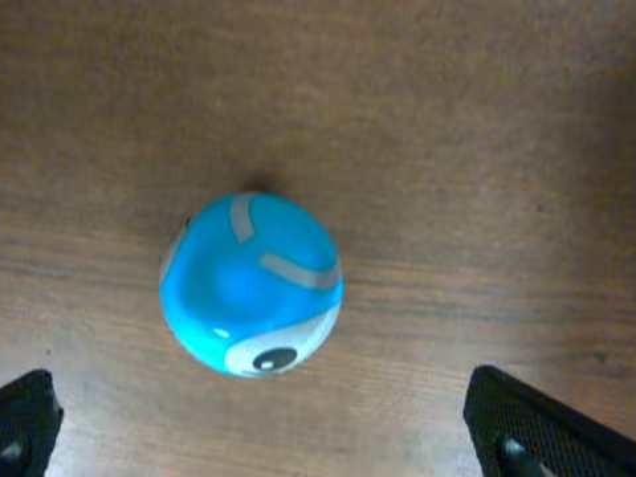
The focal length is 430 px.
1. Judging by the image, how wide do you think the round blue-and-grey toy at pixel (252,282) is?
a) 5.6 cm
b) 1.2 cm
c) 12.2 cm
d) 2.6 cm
a
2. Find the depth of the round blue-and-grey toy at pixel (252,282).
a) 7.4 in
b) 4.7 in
b
